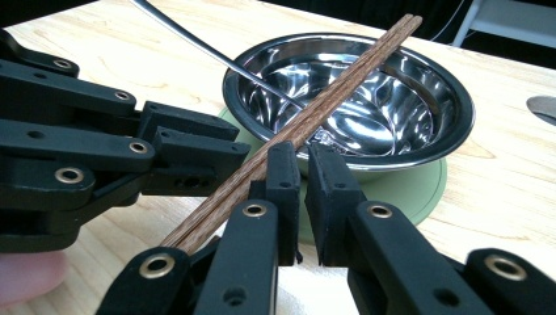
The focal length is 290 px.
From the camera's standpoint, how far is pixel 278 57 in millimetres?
201

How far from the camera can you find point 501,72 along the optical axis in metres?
0.281

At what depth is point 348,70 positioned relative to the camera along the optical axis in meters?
0.156

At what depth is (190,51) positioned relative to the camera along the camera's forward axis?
29.9cm

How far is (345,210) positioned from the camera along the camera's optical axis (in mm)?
69

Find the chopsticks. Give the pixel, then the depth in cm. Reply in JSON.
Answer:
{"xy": [308, 118], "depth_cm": 12.0}

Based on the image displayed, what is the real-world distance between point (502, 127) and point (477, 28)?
1.595 m

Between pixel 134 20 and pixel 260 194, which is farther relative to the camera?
pixel 134 20

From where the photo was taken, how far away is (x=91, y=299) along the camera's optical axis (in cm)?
12.7

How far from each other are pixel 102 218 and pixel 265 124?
0.353 feet

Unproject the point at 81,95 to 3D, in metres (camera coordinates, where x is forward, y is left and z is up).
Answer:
(0.093, 0.064, 0.020)

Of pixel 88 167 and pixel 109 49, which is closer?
pixel 88 167

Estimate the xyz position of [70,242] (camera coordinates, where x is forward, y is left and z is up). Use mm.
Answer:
(72, 52, -21)

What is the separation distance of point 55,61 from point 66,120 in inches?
0.95

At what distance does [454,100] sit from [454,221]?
0.221 feet

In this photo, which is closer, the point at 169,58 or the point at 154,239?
the point at 154,239

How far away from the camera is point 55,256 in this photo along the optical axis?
0.081m

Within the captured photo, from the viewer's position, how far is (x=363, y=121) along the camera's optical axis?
194mm
